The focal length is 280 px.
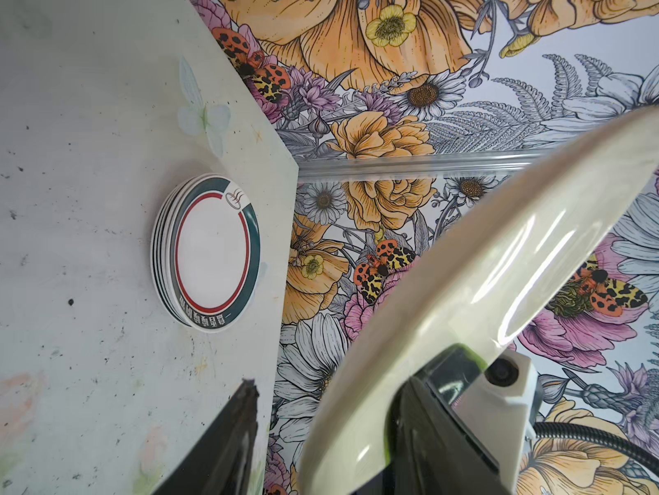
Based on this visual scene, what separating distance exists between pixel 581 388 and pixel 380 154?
604mm

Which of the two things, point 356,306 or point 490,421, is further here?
point 356,306

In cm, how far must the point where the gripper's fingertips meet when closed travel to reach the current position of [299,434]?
65.3

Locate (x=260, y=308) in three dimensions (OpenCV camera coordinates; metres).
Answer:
(-0.133, 0.107, 0.534)

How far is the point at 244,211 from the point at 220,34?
0.25 m

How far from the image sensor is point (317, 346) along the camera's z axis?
67.4cm

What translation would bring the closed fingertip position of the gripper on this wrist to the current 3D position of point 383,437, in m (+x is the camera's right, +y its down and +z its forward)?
(0.017, 0.006, -0.009)

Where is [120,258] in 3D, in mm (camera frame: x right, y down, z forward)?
(-200, 10, 268)

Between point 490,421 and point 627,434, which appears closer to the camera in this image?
point 490,421

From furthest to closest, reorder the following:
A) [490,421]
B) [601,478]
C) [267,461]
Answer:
1. [267,461]
2. [601,478]
3. [490,421]

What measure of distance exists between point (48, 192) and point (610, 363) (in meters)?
0.85

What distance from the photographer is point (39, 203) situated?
0.21m

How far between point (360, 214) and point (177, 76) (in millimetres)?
477

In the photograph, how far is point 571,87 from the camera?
44.5cm

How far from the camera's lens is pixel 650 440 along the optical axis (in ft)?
1.63

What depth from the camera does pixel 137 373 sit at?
0.29 meters

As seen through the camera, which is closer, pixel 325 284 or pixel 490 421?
pixel 490 421

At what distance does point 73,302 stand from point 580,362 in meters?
0.78

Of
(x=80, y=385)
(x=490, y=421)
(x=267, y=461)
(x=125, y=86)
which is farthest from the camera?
(x=267, y=461)

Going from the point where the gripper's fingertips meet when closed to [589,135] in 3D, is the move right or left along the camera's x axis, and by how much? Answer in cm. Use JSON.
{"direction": "right", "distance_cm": 7.7}

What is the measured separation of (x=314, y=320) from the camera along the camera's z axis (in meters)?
0.69

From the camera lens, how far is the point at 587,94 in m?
0.46

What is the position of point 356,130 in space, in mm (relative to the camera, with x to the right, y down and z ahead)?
(59, -238, 598)

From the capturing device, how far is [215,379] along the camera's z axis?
41.1 centimetres

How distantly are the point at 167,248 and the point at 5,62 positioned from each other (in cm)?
15.8

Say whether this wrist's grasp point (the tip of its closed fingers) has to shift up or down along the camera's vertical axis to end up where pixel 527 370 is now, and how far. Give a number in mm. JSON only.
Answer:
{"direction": "down", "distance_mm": 30}

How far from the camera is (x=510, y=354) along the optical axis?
0.20 metres
